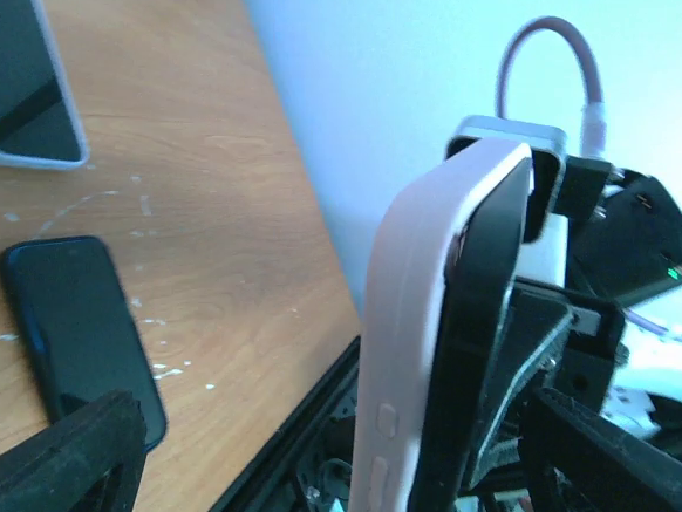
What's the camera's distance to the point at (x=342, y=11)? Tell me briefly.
Looks like 0.773 metres.

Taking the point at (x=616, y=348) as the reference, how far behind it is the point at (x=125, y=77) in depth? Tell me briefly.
by 0.227 metres

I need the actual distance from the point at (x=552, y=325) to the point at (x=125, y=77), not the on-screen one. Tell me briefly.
About 0.415 metres apart.

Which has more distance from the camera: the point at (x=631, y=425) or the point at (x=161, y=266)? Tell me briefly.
The point at (x=631, y=425) is the more distant one.

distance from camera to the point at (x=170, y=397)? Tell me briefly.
0.347 metres, roughly.

